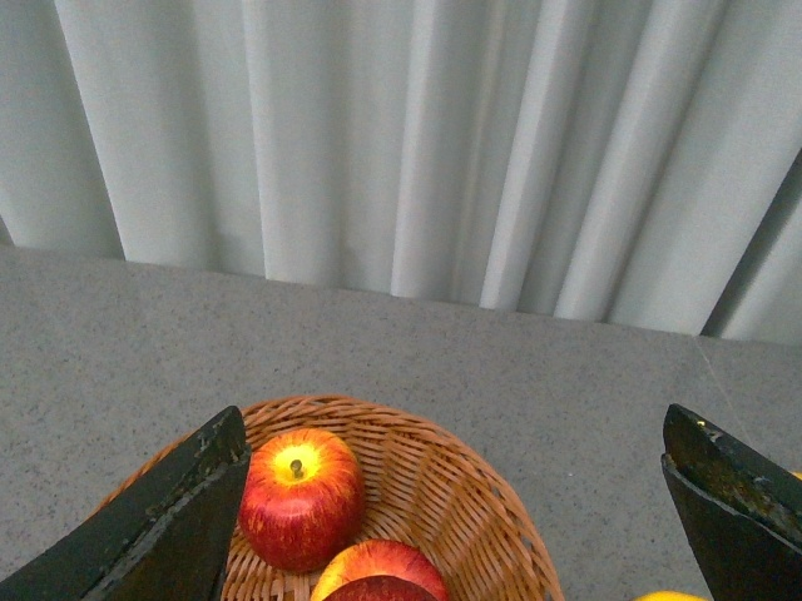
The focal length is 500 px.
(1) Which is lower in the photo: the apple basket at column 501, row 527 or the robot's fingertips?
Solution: the apple basket at column 501, row 527
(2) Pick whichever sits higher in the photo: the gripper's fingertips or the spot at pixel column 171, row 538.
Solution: the gripper's fingertips
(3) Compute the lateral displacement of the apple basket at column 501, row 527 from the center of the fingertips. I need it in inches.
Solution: right 1.8
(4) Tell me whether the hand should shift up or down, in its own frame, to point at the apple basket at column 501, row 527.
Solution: down
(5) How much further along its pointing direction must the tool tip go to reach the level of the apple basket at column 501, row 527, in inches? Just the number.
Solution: 3.8
